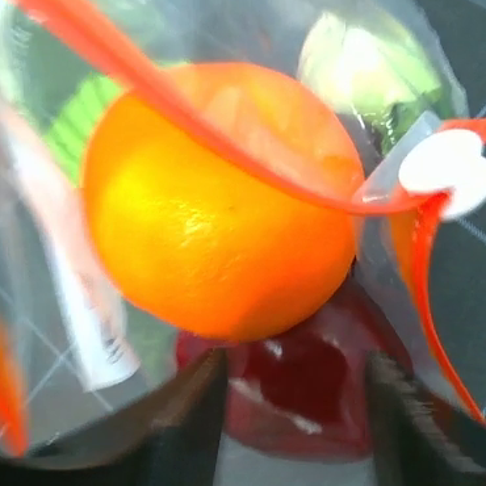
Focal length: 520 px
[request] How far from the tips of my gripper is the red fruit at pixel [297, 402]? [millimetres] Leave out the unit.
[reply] 16
